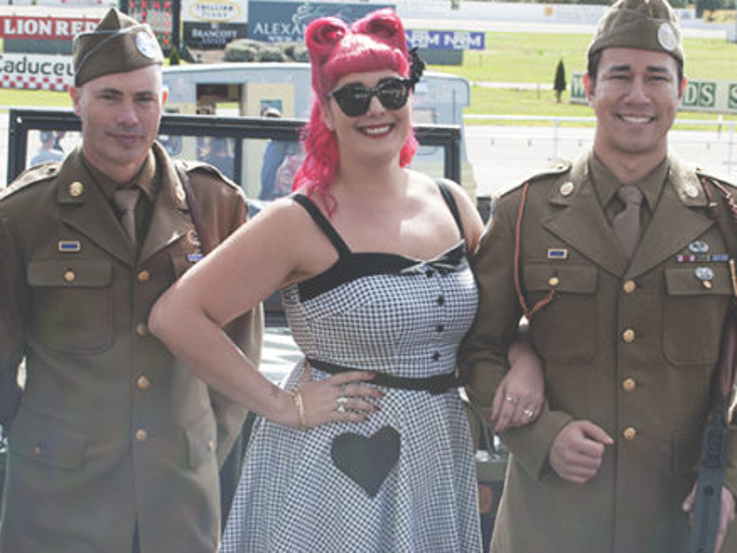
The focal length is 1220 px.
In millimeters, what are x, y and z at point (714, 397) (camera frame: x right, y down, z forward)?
(825, 288, 2930)

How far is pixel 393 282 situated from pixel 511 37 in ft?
230

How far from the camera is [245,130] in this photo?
15.0 feet

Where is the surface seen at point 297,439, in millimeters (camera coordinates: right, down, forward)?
(-167, 384, 2877)

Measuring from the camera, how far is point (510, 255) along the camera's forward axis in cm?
294

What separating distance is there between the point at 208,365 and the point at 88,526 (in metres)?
0.54

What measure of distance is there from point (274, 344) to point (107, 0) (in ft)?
228

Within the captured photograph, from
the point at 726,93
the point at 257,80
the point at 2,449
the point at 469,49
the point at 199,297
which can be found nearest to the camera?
the point at 199,297

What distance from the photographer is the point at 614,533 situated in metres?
2.91

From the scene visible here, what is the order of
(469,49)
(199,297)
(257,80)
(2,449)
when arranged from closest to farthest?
1. (199,297)
2. (2,449)
3. (257,80)
4. (469,49)

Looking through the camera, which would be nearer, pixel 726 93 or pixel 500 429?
pixel 500 429

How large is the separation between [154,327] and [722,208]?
1.38m

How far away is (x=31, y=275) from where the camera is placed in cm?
297

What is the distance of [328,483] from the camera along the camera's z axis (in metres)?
2.83

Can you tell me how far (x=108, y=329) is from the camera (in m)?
2.99

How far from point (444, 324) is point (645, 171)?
25.1 inches

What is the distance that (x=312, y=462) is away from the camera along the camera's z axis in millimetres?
2847

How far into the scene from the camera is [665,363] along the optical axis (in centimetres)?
290

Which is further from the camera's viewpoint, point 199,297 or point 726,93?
point 726,93

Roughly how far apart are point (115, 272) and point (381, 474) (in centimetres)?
83

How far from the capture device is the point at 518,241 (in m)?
2.96

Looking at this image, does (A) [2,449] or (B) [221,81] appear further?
(B) [221,81]

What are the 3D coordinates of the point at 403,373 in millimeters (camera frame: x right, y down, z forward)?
(82, 226, 2847)
